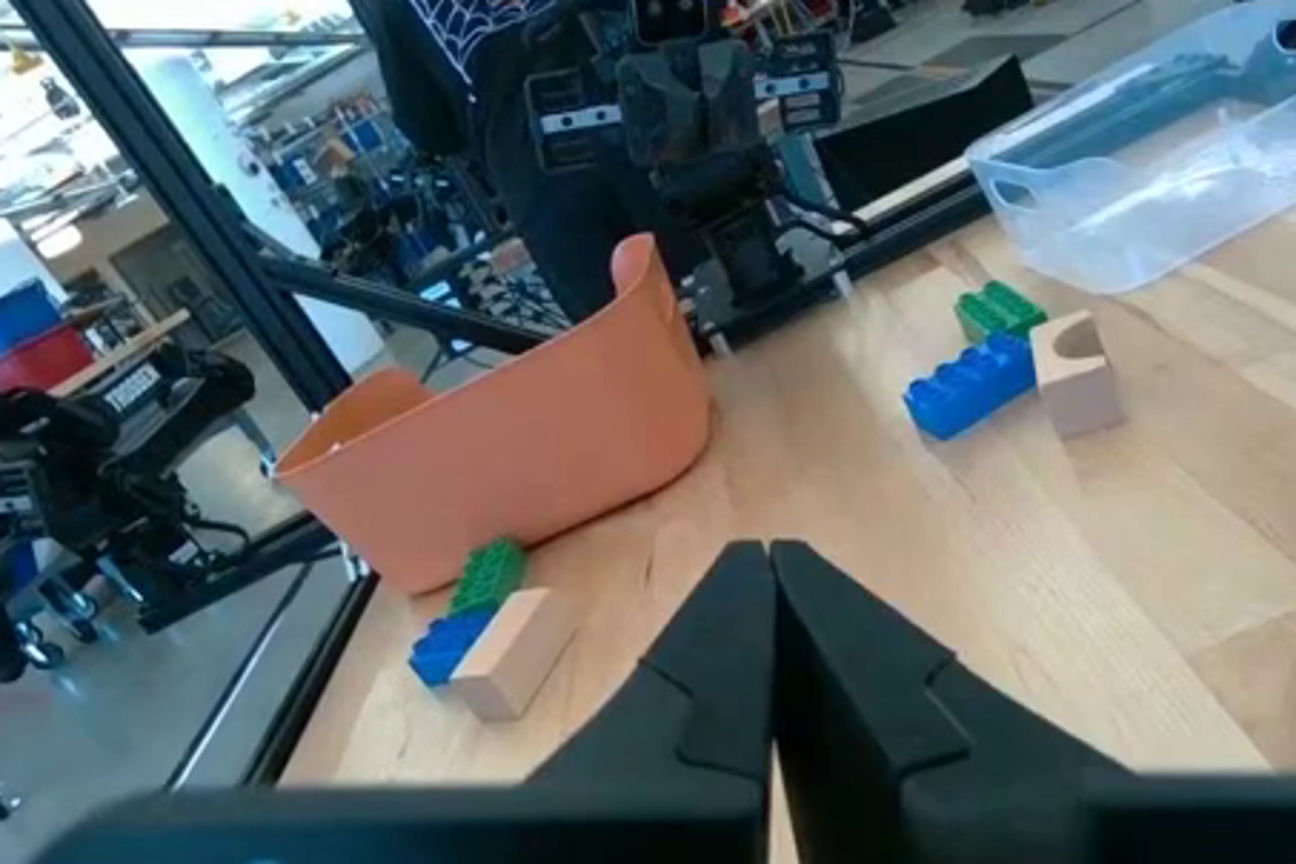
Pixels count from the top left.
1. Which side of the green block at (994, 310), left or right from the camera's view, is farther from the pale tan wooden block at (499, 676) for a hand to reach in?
Right
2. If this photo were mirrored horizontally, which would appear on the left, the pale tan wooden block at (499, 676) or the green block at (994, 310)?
The green block
